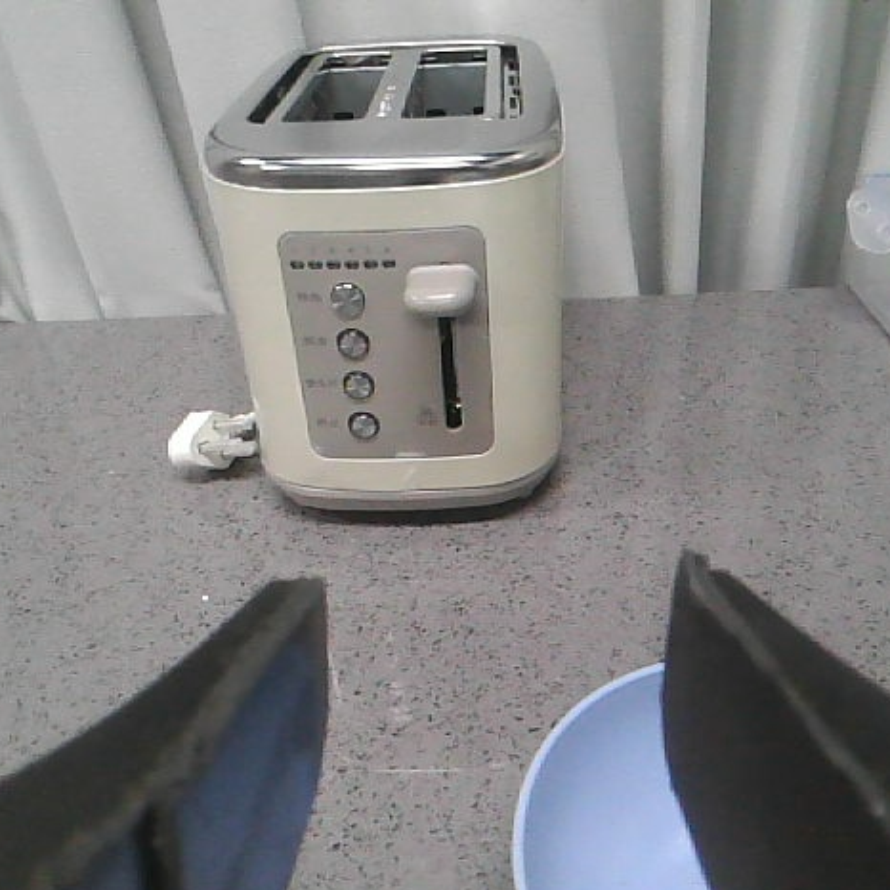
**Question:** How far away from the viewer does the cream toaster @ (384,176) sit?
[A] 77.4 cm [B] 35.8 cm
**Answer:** B

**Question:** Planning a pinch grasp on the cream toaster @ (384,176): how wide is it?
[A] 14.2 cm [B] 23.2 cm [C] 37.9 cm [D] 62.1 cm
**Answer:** A

